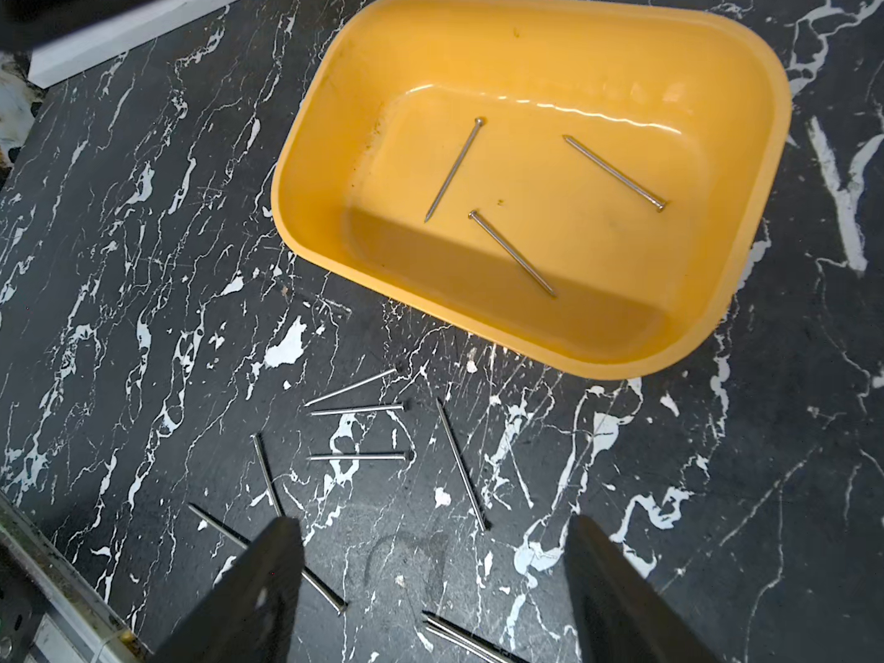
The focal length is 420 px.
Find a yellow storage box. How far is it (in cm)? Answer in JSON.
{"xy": [537, 4], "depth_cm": 22.0}
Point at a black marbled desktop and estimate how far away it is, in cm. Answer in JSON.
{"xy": [113, 245], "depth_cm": 40.3}
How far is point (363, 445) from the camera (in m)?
0.274
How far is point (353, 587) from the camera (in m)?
0.257
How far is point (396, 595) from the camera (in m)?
0.247
